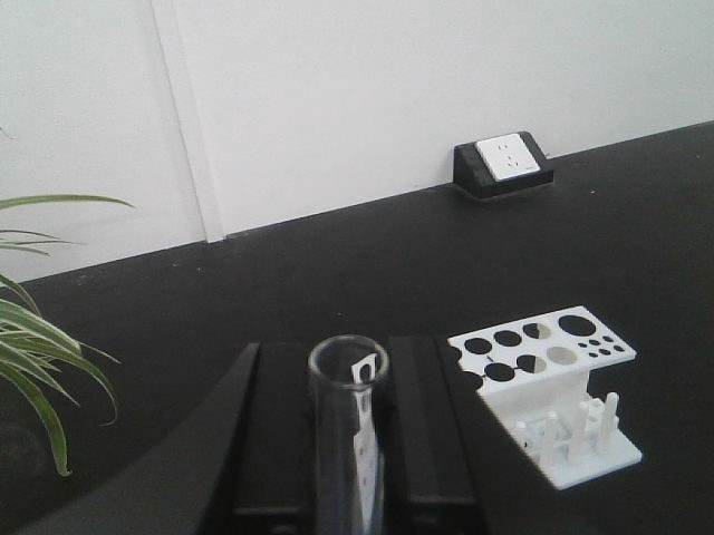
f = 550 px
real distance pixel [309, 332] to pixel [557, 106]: 65.7 centimetres
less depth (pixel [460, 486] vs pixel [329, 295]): Pixel [460, 486]
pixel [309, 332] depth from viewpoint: 64.3 centimetres
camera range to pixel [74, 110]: 71.6 centimetres
